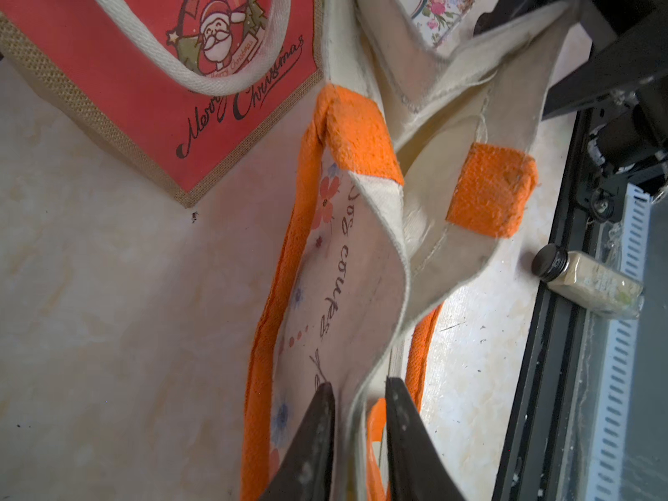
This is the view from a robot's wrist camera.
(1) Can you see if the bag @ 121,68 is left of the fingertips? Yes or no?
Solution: yes
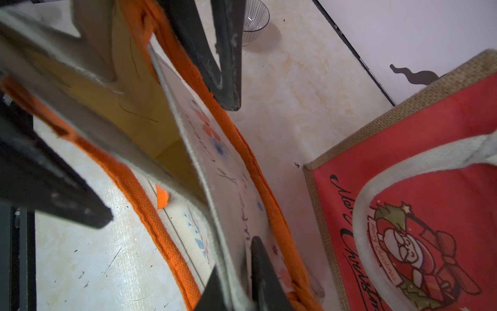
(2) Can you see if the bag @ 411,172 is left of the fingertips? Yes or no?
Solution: no
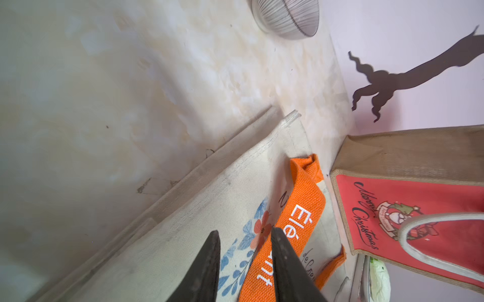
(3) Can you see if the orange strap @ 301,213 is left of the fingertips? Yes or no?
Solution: no
